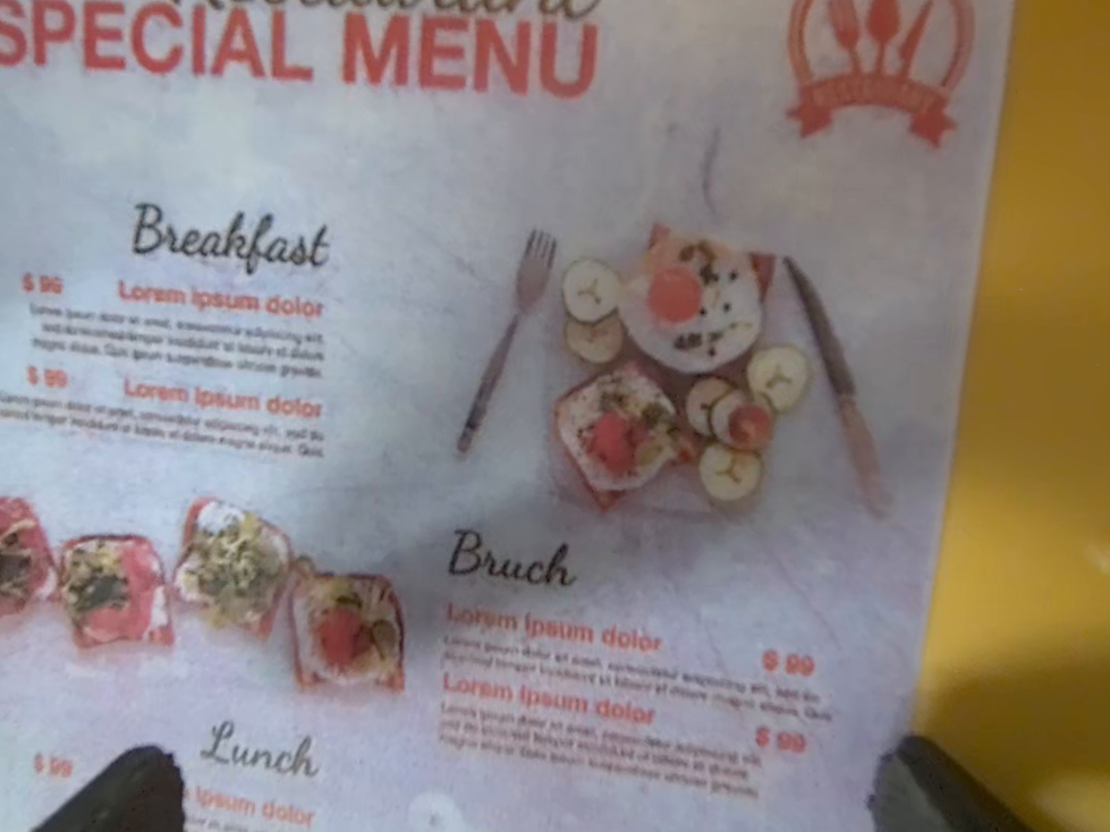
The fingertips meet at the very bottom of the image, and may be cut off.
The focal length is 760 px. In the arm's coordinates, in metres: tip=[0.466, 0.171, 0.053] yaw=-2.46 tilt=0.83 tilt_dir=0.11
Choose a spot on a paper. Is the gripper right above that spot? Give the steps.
Paper: pixel (457, 221)
Going straight down, the gripper lands at: (618, 749)
Offset right in the picture ≈ -0.015 m
Offset up in the picture ≈ 0.069 m
Picture right, in the arm's axes = (cos(yaw), sin(yaw)) = (cos(-2.46), sin(-2.46)) = (-0.777, -0.630)
Picture up, in the arm's axes = (-sin(yaw), cos(yaw)) = (0.630, -0.777)
Move = offset right · picture right + offset up · picture up = -0.015 · (-0.777, -0.630) + 0.069 · (0.630, -0.777) = (0.055, -0.044) m
Goal = tip + move = (0.466, 0.171) + (0.055, -0.044) = (0.521, 0.127) m
Length of the move = √(0.055² + (-0.044)²) = 0.070 m
Lined up (within 0.02 m)? 0.070 ≥ 0.02, so no
